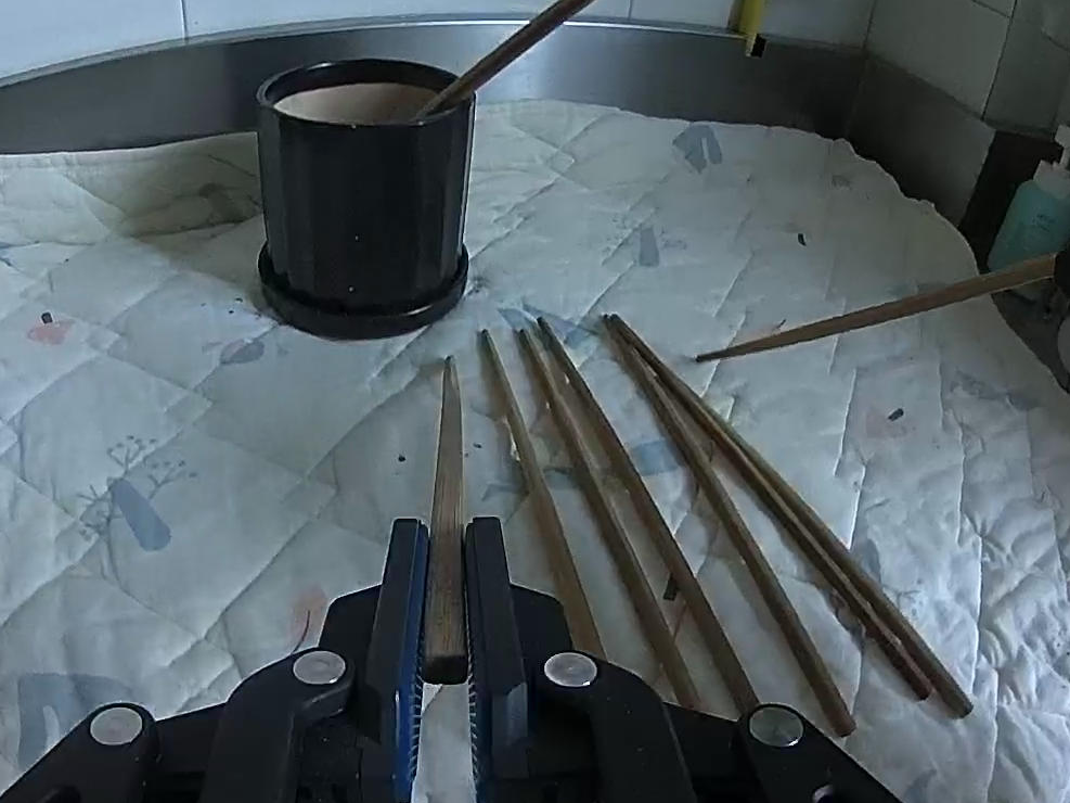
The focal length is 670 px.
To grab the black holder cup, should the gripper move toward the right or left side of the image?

left

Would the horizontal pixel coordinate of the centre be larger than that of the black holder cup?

yes

